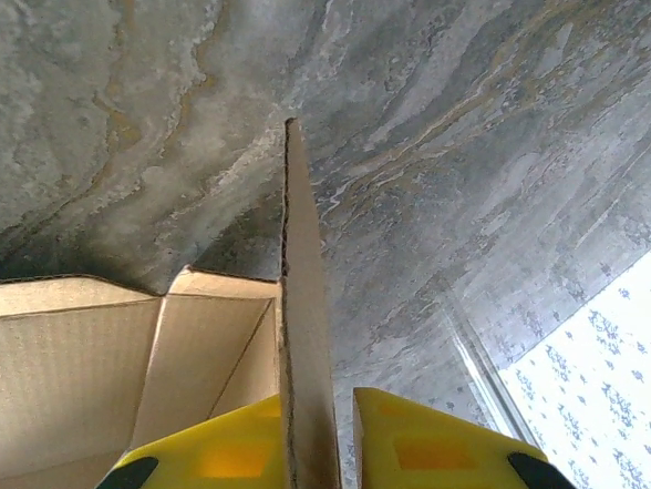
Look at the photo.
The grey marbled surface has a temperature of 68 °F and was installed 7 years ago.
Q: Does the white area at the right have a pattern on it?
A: Yes, it does.
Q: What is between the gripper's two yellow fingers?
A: A thin cardboard side or flap
Q: The marbled table seen at (484, 135) vs the point at (331, 258): is the first one farther from the camera?
A: No
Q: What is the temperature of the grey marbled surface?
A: The grey marbled surface is at 68 °F.
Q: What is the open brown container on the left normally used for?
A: It is normally used for storing or shipping things.
